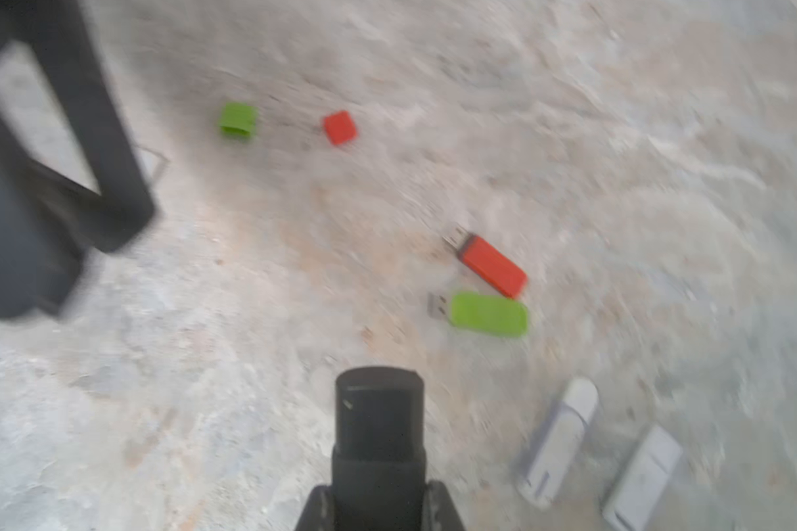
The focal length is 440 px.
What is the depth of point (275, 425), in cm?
22.3
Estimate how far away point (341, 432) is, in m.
0.088
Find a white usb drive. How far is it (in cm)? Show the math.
Position in the image: (646, 477)
Endpoints: (617, 530), (667, 432)
Size in the image = sqrt((667 - 617)^2 + (530 - 432)^2) = 110 px
Real size: about 5.7 cm
Distance from the camera = focal length * real size / size in the image = 440 * 5.7 / 110 = 22.8 cm
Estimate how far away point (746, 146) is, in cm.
32.1
